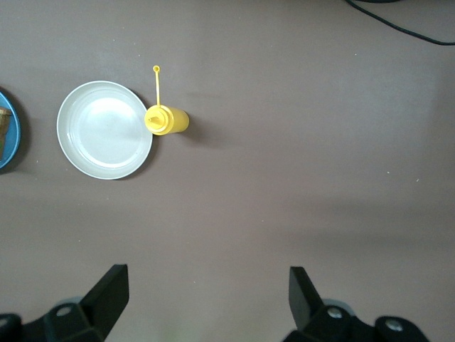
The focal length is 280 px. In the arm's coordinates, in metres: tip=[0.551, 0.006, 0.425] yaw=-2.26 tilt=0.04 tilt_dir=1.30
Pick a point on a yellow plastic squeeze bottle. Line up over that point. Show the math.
Yellow plastic squeeze bottle: pixel (163, 120)
Going straight down, the gripper lands at: (230, 173)
Offset right in the picture: about -0.097 m
Offset up in the picture: about 0.103 m
Picture right, in the arm's axes = (cos(yaw), sin(yaw)) = (cos(-2.26), sin(-2.26)) = (-0.636, -0.772)
Picture up, in the arm's axes = (-sin(yaw), cos(yaw)) = (0.772, -0.636)
Move = offset right * picture right + offset up * picture up = -0.097 * (-0.636, -0.772) + 0.103 * (0.772, -0.636) = (0.141, 0.009) m
Target = tip + move = (0.551, 0.006) + (0.141, 0.009) = (0.692, 0.015) m
Length of the move = sqrt(0.141^2 + 0.009^2) = 0.141 m
Lined up already (within 0.02 m)? 0.141 >= 0.02, so no
